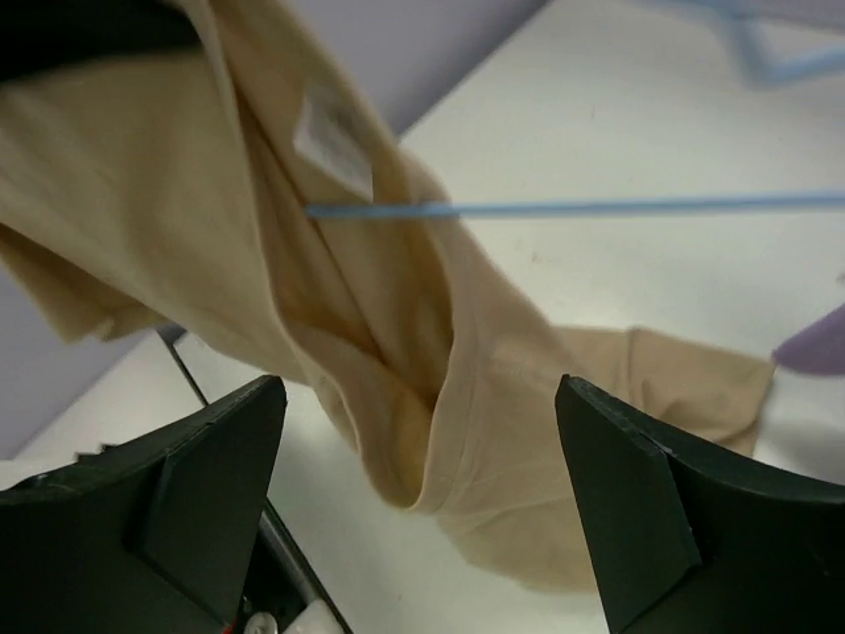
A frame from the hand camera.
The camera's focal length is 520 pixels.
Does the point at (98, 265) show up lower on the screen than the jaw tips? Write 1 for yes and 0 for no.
0.
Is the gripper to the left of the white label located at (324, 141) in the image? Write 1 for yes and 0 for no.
0
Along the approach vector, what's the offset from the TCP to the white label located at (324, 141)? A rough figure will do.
6 centimetres.
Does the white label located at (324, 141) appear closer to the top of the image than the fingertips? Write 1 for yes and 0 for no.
1.
